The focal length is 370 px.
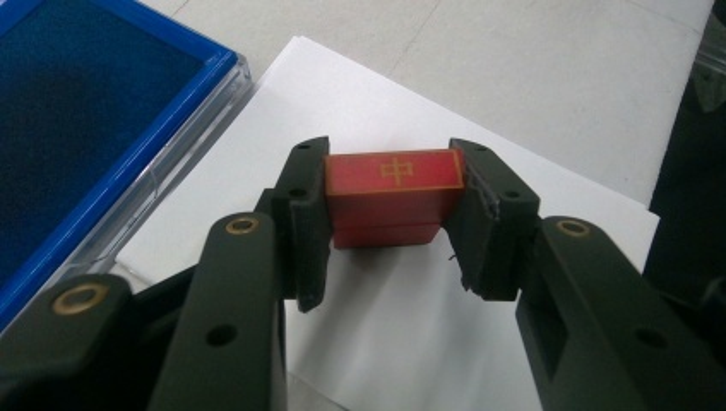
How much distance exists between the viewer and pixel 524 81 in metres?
0.151

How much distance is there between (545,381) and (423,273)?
0.180ft

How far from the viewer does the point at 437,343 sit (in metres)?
0.115

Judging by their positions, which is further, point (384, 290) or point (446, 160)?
point (384, 290)

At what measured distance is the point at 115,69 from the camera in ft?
0.418

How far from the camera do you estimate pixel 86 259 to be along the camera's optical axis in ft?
0.365

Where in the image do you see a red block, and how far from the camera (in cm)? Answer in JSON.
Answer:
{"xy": [392, 196], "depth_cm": 9.3}

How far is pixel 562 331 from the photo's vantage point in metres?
0.073

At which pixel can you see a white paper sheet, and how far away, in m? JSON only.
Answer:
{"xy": [403, 326], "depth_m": 0.116}

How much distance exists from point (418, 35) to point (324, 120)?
2.27 inches

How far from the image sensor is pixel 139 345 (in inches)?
2.47

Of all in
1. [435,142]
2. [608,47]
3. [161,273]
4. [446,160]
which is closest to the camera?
[446,160]

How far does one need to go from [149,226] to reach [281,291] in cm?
7.3

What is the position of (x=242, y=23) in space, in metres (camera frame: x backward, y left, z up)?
(-0.154, 0.050, 0.076)

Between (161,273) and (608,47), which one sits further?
(608,47)

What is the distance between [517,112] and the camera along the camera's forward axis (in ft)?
0.479

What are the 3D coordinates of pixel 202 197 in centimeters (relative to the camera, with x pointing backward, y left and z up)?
(-12.7, 5.5, 0.3)

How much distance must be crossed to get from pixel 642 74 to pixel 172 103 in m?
0.186

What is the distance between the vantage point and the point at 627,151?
0.143 metres
